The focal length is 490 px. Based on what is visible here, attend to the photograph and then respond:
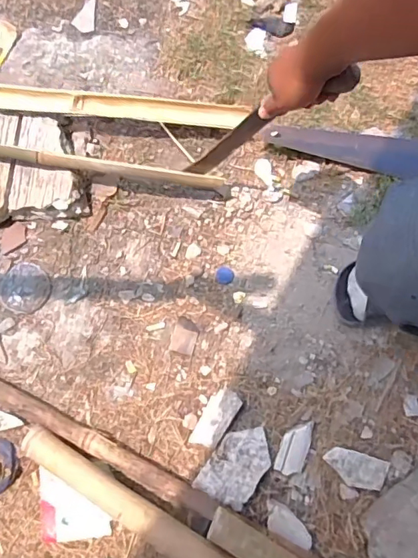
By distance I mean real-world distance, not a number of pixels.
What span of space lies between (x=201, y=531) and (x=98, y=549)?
158mm

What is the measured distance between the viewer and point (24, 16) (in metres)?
1.02

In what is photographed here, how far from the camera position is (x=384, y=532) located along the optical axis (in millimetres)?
701

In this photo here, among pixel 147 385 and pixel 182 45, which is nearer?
pixel 147 385

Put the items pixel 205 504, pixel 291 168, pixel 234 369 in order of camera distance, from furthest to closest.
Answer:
1. pixel 291 168
2. pixel 234 369
3. pixel 205 504

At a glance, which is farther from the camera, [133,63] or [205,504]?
[133,63]

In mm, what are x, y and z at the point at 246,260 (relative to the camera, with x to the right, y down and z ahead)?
(65, -34, 889)

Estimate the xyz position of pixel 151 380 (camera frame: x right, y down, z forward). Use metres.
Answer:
(-0.098, 0.167, 0.832)

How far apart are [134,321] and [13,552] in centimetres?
39.4

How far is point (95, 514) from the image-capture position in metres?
0.78

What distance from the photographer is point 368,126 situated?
3.101 feet

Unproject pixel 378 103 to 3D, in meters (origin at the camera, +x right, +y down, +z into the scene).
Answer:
(0.333, -0.347, 0.968)

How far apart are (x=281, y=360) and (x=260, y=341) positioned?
0.04 meters

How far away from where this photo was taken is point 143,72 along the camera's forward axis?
0.98m

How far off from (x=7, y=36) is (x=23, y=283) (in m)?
0.54

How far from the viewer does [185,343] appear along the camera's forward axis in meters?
0.85

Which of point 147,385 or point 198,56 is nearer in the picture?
point 147,385

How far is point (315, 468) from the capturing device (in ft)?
2.62

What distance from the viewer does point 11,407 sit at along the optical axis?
808mm

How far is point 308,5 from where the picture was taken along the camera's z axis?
1029 mm

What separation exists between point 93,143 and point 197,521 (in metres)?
0.69

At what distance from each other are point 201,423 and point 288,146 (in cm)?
51.2

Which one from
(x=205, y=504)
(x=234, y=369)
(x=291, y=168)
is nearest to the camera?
(x=205, y=504)
